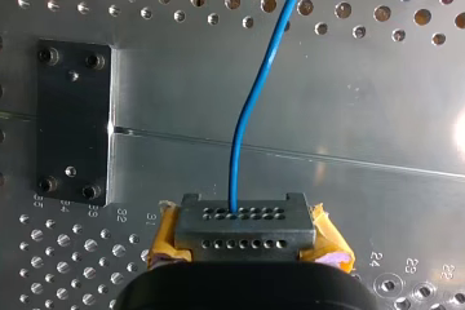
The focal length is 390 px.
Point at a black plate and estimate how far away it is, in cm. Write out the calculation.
Position in the image: (72, 123)
Edge pixels: (69, 201), (74, 43)
Size in pixels = √((74 − 69)² + (201 − 43)²) = 158 px
True size ≈ 9.8 cm
Distance = focal length × true size ÷ size in pixels = 390 × 9.8 ÷ 158 = 24.2 cm
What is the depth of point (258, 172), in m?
0.232
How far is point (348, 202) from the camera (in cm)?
22.6
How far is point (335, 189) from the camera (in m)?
0.226
